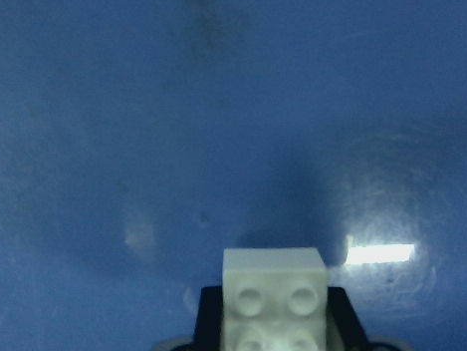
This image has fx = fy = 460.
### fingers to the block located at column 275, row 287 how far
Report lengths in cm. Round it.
About 2 cm straight-line.

